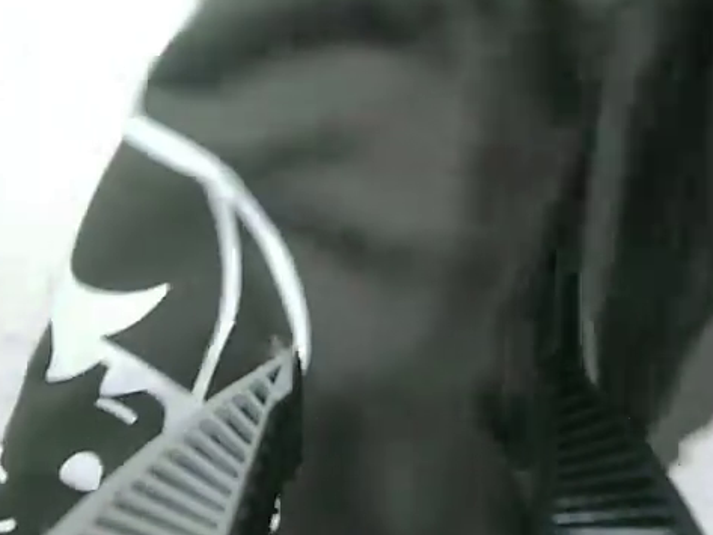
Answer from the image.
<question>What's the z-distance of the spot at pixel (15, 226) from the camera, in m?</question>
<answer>Somewhere near 0.171 metres.</answer>
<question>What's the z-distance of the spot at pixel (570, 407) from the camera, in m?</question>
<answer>Somewhere near 0.109 metres.</answer>
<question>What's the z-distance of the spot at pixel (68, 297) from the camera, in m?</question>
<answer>Somewhere near 0.154 metres.</answer>
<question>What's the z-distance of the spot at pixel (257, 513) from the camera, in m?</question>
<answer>Somewhere near 0.098 metres.</answer>
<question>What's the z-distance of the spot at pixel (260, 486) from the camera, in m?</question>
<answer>Somewhere near 0.100 metres.</answer>
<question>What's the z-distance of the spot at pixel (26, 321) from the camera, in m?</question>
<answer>Somewhere near 0.178 metres.</answer>
